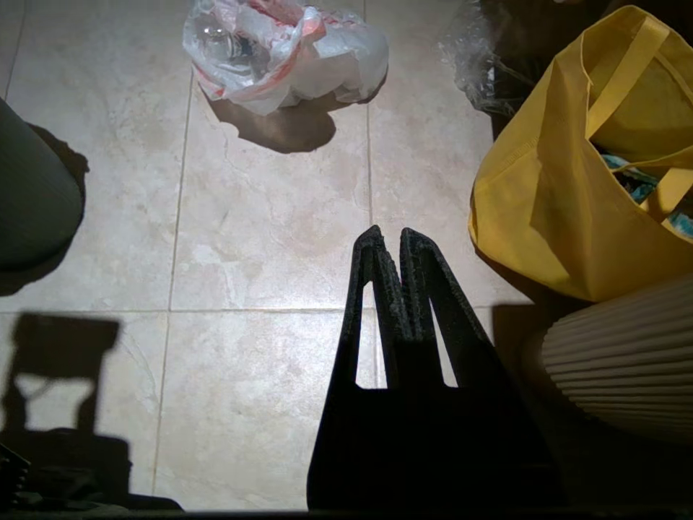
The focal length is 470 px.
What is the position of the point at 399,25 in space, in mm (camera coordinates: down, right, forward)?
(-434, 98, 863)

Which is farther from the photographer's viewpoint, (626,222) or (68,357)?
(68,357)

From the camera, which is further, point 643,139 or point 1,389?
point 1,389

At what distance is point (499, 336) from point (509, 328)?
0.064 ft

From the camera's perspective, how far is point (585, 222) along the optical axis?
0.496m

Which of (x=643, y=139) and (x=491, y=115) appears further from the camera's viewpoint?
(x=491, y=115)

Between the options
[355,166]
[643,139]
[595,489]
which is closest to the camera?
[643,139]

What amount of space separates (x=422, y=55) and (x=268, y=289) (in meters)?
0.503

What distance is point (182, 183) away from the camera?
761mm

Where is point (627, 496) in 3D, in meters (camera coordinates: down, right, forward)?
(0.319, 0.379, 0.611)

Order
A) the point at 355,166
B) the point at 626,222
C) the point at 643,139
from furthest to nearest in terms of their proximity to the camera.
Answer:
the point at 355,166
the point at 643,139
the point at 626,222

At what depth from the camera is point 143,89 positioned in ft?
2.667

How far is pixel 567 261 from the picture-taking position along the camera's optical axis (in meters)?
0.572

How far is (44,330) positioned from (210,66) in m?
0.474

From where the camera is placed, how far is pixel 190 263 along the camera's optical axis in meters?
0.722

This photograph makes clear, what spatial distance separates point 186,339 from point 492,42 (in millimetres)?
675

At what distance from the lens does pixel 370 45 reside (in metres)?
0.744

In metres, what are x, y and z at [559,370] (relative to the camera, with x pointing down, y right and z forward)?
(0.132, 0.254, 0.548)

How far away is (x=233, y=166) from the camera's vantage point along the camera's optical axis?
0.771 meters

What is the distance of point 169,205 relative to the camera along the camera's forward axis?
2.460 feet

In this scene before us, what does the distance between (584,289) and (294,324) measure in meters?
0.398

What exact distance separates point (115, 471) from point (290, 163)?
514 mm

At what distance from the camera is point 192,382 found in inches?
26.44
